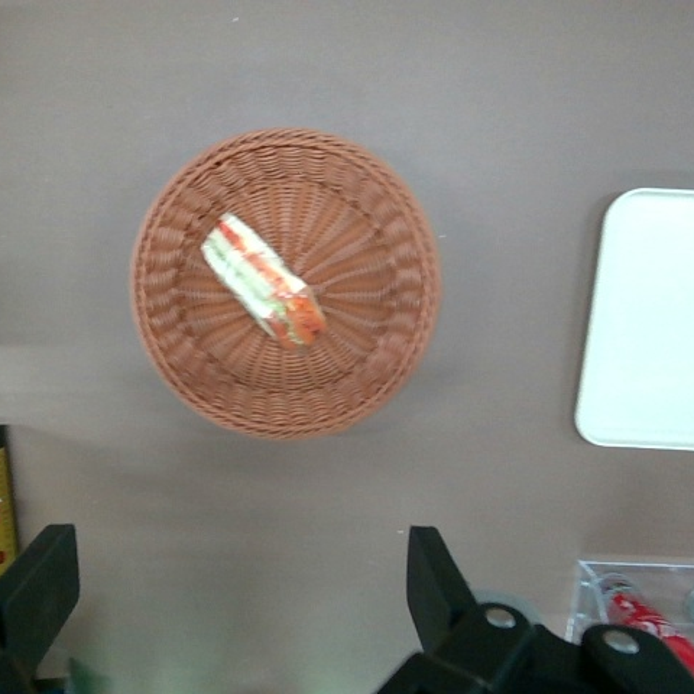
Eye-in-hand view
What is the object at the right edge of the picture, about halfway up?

A white rectangular tray with rounded corners.

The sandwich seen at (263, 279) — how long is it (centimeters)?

14.8

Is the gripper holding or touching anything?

No, it doesn't appear to be holding anything.

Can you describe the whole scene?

A round, reddish-brown woven basket sits on a plain grey surface with a wrapped, colourful food item inside it. A white tray is partly visible on the right, and a clear container holding a red bottle is in the lower right corner. Black gripper parts show along the bottom, and a bit of something yellow and black is at the left edge.

